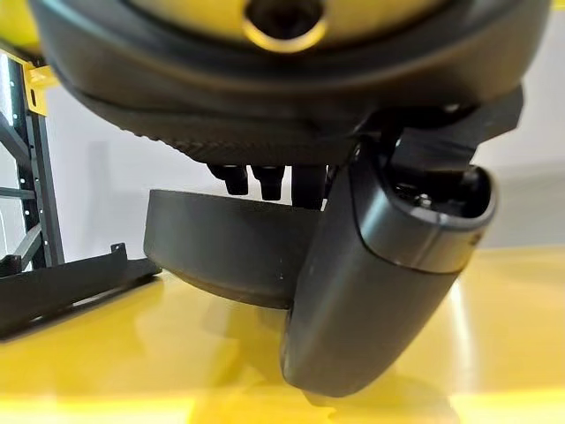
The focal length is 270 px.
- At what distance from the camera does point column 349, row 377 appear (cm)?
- 9.1cm
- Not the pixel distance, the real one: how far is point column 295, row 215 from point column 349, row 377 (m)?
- 0.061m
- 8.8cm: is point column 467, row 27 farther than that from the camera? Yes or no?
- No
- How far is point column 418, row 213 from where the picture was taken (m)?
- 0.061m
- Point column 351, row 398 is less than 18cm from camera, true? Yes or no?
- Yes
